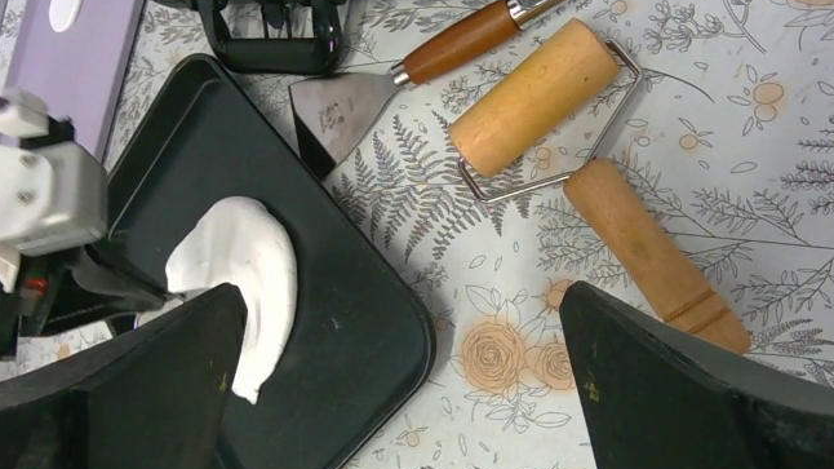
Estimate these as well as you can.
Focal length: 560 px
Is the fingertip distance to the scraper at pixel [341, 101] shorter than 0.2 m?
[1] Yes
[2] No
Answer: 2
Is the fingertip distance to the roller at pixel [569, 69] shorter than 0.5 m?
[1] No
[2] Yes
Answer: 2
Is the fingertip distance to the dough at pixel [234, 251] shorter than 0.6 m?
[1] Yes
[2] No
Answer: 1
